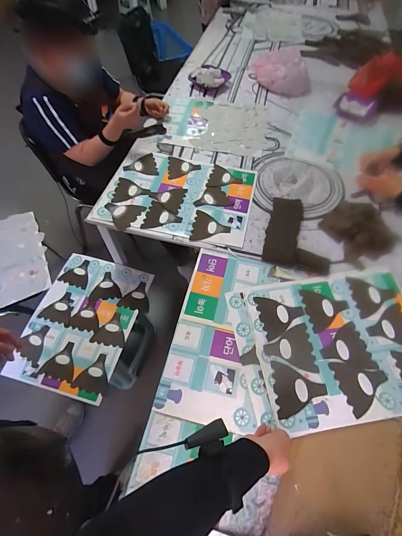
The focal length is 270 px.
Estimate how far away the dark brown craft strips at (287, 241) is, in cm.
89.0
